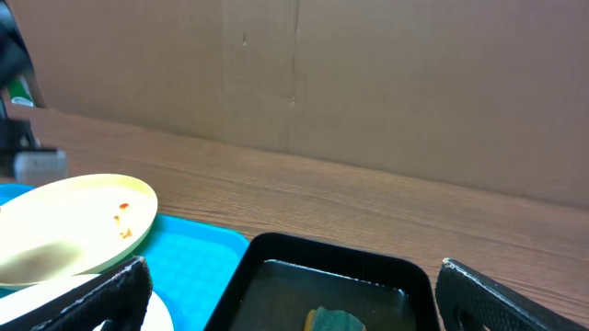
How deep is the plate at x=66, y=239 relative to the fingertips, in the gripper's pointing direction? That'd be 21.1 cm.
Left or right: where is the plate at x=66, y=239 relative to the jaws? Looks like left.
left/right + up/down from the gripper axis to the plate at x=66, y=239 Move the gripper 27.1 cm left and 15.8 cm down.
